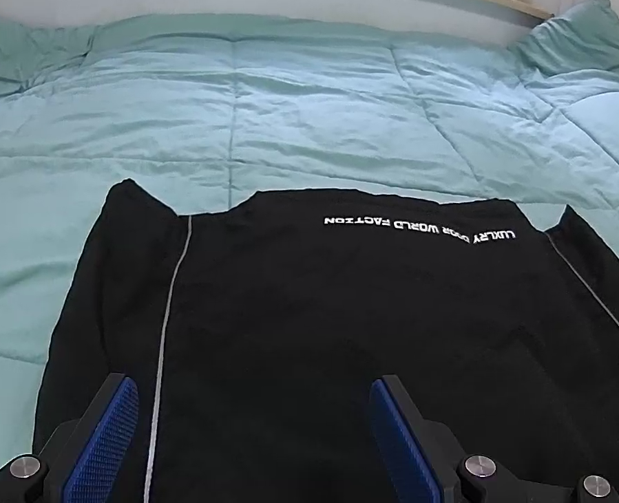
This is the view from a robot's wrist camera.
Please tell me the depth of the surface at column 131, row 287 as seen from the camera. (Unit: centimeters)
28.5 centimeters
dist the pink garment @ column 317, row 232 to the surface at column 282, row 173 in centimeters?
I can't find the pink garment in this picture.
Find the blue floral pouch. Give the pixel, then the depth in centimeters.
I don't see any blue floral pouch in this image.
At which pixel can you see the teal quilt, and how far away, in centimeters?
column 196, row 129, 62.1 centimeters
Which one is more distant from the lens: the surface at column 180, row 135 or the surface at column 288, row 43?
the surface at column 288, row 43
